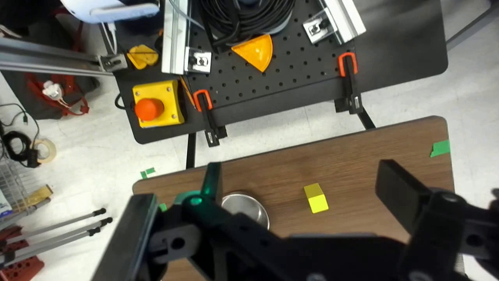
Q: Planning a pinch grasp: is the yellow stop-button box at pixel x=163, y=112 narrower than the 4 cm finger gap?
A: no
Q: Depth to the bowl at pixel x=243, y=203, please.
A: 58.8 cm
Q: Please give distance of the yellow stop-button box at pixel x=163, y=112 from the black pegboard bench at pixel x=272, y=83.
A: 20.1 cm
